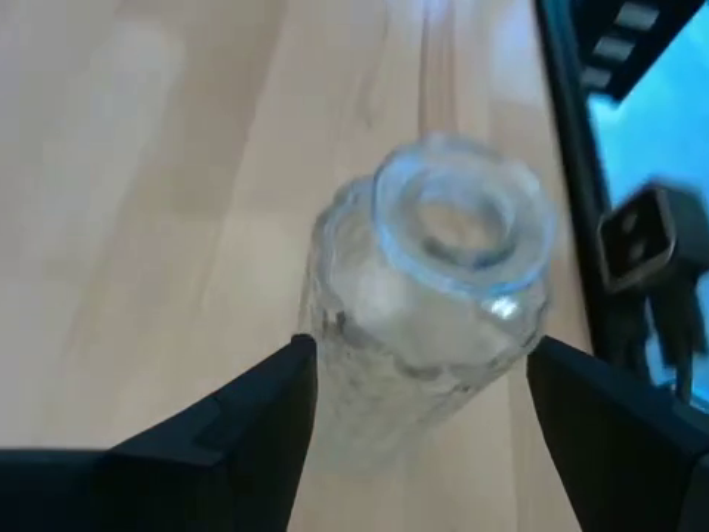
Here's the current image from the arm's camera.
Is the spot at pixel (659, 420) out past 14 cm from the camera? No
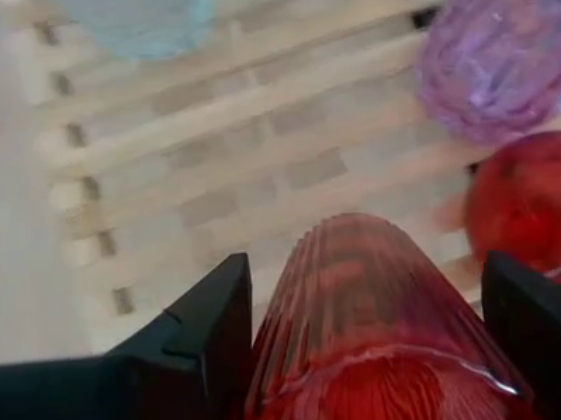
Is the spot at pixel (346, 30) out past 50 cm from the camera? No
